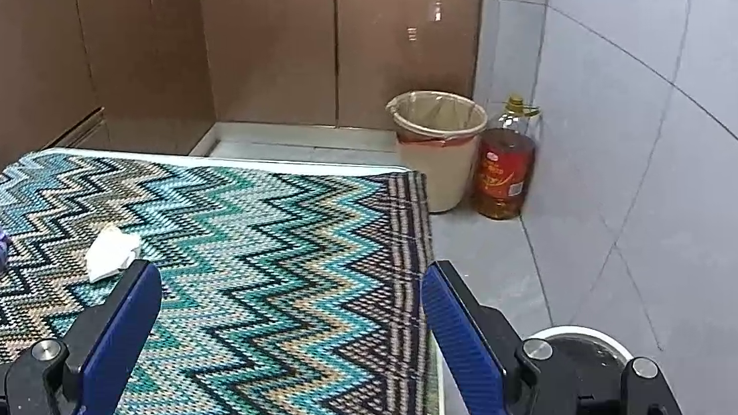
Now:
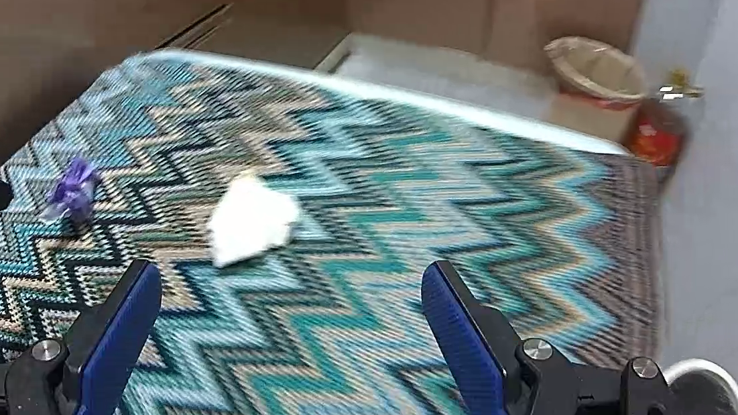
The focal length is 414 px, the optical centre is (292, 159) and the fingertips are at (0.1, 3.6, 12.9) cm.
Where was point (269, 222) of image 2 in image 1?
[123, 252]
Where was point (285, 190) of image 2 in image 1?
[135, 233]
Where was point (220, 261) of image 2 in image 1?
[92, 280]
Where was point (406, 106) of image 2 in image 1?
[221, 168]
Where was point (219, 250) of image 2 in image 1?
[91, 272]
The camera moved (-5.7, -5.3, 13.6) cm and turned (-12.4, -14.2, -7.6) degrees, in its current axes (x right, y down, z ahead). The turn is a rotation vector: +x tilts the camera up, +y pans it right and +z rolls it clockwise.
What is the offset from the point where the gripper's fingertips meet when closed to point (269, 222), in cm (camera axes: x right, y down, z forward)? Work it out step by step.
In image 1: (123, 252)
Lens distortion: too large to triangulate
Depth by eye: about 27.4 cm
Right of the camera = (x - centre x) * depth / focal length = (269 - 292) * 27.4 / 414 = -1.5 cm
Down from the camera = (y - centre y) * depth / focal length = (222 - 159) * 27.4 / 414 = 4.2 cm
From the fingertips = (right, down, depth) - fingertips = (-1.5, 4.2, 27.4) - (0.1, 3.6, 12.9) = (-1.6, 0.6, 14.5) cm
Between the fingers? no
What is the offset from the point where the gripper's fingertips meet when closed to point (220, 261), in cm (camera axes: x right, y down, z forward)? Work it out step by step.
In image 1: (92, 280)
Lens distortion: too large to triangulate
Depth by eye: about 25.6 cm
Right of the camera: about -4.6 cm
Down from the camera: about 6.5 cm
From the fingertips = (right, down, depth) - fingertips = (-4.6, 6.5, 25.6) - (0.1, 3.6, 12.9) = (-4.7, 2.9, 12.7) cm
Between the fingers? no
